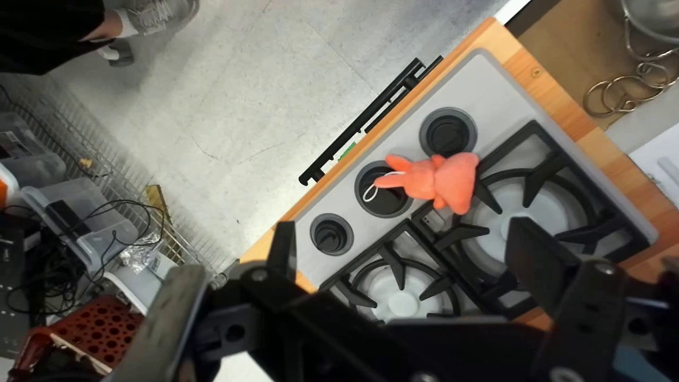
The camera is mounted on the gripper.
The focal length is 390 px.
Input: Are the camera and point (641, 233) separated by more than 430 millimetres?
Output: no
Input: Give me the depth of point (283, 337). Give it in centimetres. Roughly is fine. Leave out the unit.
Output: 10
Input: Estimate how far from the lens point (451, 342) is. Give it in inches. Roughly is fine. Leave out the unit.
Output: 3
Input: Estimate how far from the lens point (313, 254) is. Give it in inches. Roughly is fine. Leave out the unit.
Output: 17
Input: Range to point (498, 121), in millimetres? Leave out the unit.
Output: 329
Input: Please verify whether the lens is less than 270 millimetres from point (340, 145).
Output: no
